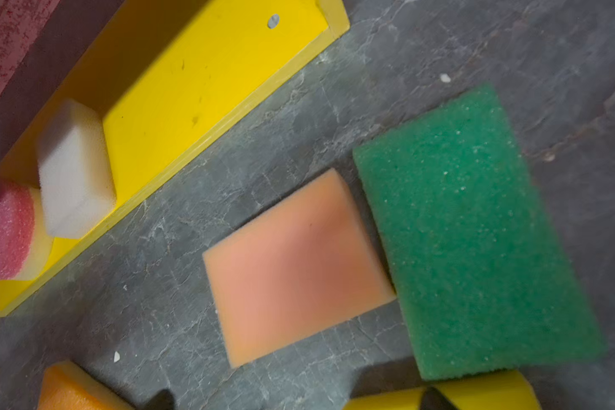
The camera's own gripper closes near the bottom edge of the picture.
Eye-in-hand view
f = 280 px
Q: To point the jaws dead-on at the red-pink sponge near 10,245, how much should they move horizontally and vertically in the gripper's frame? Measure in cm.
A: Left 27.9 cm, down 4.2 cm.
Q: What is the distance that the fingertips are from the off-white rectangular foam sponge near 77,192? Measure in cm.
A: 25.9 cm.
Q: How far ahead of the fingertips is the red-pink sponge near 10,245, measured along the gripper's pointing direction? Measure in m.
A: 0.193 m.
